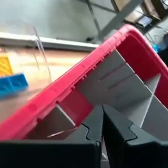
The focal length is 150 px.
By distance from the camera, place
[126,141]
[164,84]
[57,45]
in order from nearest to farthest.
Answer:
1. [126,141]
2. [164,84]
3. [57,45]

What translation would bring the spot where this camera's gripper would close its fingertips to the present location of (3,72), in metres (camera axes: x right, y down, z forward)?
(-0.186, -0.044, 0.217)

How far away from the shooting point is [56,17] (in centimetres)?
177.9

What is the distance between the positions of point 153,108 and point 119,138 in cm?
27.6

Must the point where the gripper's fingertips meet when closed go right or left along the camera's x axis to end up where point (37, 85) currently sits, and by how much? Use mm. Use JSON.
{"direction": "left", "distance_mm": 133}

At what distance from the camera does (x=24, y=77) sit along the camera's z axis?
0.311m

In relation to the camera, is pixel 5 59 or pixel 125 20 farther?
pixel 125 20

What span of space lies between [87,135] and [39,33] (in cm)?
162.9

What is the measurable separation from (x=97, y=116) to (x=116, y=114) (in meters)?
0.012

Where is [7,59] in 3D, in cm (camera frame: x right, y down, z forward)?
(-17.4, -5.5, 34.7)

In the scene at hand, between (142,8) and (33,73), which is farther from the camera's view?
(142,8)

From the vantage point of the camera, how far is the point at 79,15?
6.662 feet

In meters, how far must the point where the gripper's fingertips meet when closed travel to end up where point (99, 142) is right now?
0.052

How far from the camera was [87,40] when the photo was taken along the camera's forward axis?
183.8 centimetres

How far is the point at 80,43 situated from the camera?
540mm

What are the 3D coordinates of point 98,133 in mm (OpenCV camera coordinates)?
(6, 21, 64)

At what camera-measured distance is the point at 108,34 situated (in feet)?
5.447

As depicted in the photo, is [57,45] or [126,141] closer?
[126,141]

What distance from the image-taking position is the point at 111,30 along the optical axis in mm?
1613

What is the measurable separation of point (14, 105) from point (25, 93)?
0.133 feet

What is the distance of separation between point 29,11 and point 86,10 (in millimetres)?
916

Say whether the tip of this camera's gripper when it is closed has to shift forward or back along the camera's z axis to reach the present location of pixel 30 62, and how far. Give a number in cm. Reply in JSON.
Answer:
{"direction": "forward", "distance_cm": 29.9}

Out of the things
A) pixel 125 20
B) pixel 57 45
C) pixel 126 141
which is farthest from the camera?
pixel 125 20

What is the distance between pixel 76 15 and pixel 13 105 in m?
1.914

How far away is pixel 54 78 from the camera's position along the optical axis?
431mm

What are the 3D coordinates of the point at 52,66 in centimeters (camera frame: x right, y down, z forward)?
(-9.1, -5.0, 44.7)

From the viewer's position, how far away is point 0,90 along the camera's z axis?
28.3cm
